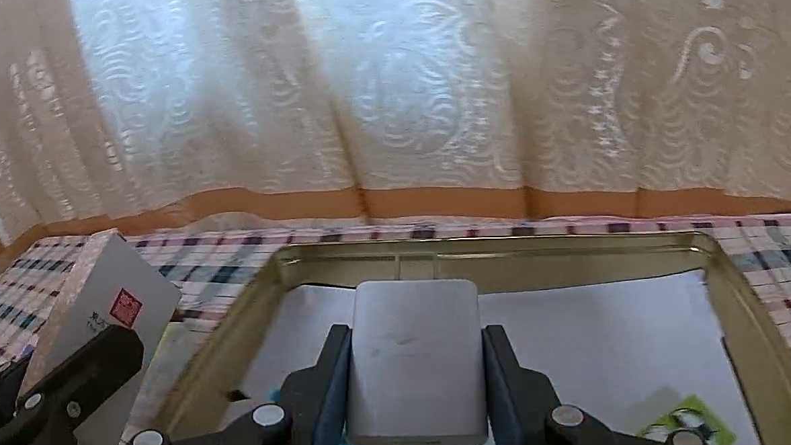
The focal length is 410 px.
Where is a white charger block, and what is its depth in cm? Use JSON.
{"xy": [418, 356], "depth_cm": 10.5}
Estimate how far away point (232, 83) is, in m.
0.33
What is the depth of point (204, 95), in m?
0.37
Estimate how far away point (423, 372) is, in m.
0.10
